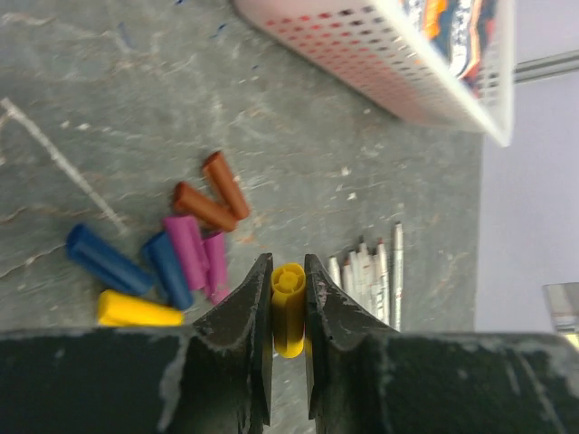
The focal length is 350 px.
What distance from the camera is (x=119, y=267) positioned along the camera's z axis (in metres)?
0.15

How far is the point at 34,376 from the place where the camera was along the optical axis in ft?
0.10

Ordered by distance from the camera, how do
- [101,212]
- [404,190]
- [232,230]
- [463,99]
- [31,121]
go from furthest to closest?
[404,190] → [463,99] → [232,230] → [101,212] → [31,121]

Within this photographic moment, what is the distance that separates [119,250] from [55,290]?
30mm

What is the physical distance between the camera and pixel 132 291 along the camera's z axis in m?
0.16

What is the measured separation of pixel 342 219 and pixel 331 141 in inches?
2.69

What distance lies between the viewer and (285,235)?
254mm

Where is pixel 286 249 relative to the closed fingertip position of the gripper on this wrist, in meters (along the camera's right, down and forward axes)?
(-0.004, 0.004, 0.106)

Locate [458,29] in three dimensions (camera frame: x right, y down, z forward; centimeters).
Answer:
(12.9, -14.8, 27.7)

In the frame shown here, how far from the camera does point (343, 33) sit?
0.653ft

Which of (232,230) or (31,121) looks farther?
(232,230)

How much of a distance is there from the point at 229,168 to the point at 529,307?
69.2 centimetres

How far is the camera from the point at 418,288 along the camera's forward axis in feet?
1.48

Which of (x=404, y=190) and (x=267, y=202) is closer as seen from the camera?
(x=267, y=202)

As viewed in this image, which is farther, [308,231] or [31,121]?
[308,231]

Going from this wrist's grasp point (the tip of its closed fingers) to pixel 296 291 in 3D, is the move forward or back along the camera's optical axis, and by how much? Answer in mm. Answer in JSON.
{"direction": "back", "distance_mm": 37}

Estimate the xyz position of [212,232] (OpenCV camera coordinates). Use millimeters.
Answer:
(-48, 9, 202)

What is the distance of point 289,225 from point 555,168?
65.8 centimetres

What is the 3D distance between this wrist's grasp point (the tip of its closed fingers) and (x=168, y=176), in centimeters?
8.2

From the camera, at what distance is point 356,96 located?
33.0 centimetres

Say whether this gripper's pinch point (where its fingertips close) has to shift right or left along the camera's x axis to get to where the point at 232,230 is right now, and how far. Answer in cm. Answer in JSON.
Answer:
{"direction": "left", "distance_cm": 3.4}

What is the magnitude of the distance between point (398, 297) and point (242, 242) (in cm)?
23.0

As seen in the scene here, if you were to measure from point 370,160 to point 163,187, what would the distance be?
22.6 centimetres

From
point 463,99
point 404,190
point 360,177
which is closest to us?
point 463,99

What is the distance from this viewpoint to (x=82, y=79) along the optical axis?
0.15 metres

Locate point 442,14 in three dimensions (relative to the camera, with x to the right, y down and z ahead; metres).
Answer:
(0.106, -0.145, 0.250)

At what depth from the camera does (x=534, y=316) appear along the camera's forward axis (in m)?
0.66
